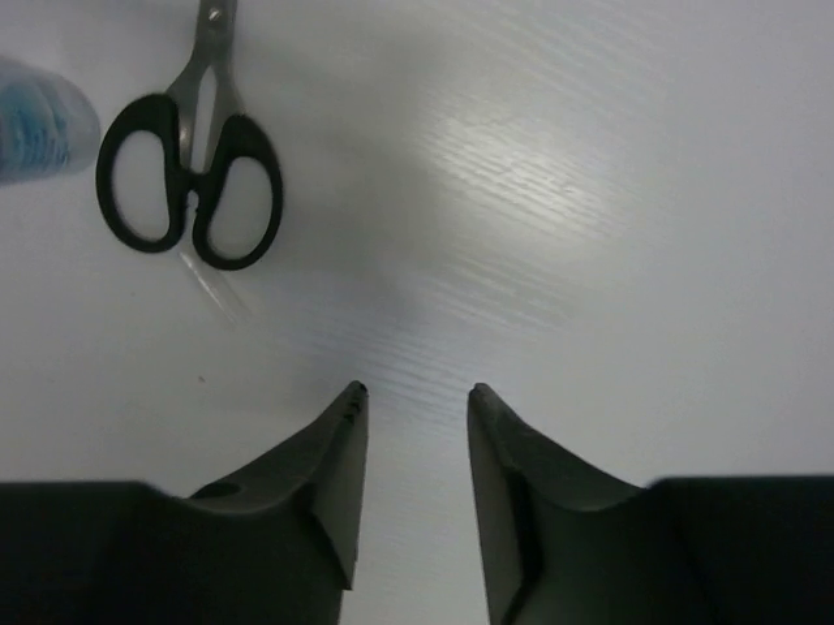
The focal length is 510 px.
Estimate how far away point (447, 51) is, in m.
0.161
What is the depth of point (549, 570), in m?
0.064
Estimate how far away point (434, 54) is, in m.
0.161
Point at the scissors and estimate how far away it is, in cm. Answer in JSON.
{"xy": [166, 113], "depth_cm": 15.8}
